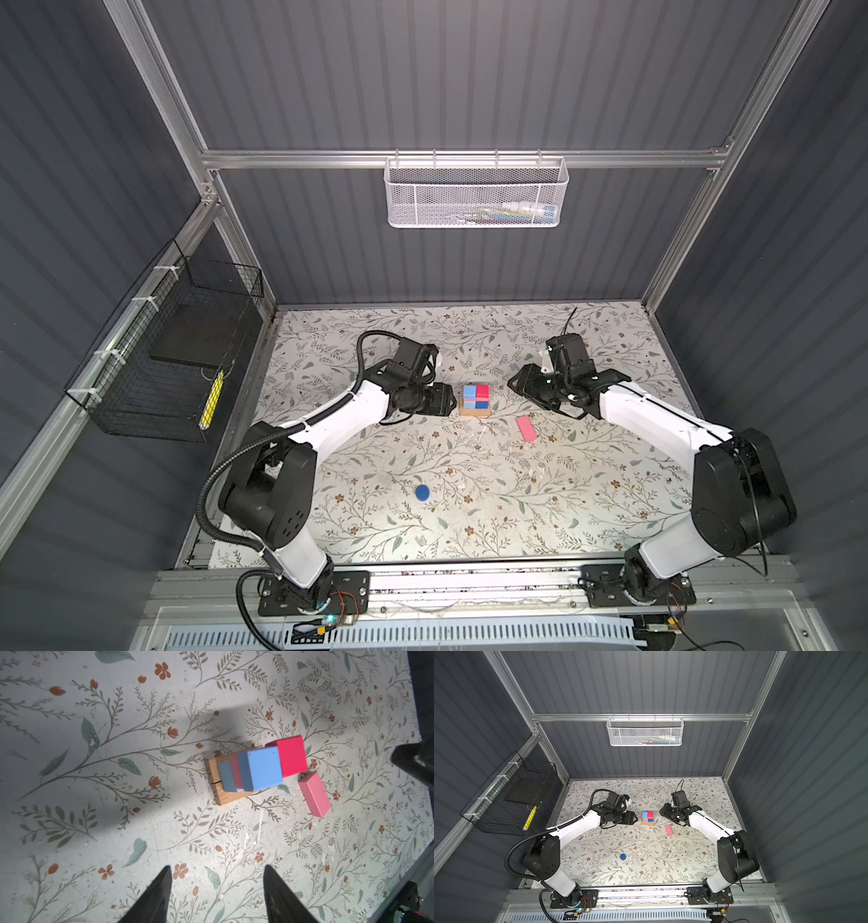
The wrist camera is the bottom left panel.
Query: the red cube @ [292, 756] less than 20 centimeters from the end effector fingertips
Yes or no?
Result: Yes
